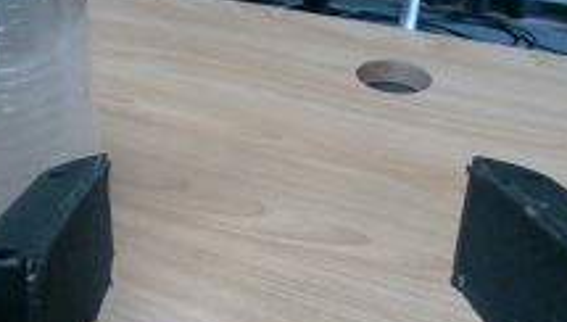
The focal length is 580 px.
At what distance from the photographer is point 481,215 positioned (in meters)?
0.099

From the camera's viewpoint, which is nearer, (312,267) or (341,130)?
(312,267)

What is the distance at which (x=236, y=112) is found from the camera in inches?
13.81

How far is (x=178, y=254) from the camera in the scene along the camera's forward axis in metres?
0.248

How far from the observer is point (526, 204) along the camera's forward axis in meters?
0.088

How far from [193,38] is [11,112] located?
283mm

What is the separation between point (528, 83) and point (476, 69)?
0.035 meters

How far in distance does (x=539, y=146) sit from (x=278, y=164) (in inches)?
5.82

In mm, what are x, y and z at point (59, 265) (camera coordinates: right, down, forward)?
(-30, 14, 74)

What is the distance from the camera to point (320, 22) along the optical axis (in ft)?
1.544

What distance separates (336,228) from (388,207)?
31mm

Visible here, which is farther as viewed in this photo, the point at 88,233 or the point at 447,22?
the point at 447,22

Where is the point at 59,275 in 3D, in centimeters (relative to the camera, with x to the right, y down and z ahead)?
(-3.0, 1.5, 7.4)

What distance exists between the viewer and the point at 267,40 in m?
0.438

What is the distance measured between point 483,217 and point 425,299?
14.6cm

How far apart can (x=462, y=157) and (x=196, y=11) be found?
0.879 feet

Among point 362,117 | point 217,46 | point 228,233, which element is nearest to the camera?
point 228,233

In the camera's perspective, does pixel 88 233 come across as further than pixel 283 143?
No

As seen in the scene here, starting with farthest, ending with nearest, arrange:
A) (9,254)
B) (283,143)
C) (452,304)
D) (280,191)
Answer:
(283,143) > (280,191) > (452,304) > (9,254)

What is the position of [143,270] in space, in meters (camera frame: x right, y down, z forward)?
(-0.060, 0.047, 0.239)

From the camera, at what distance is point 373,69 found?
419 mm

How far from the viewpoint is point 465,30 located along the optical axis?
1968mm

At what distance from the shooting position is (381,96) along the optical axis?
37.5cm
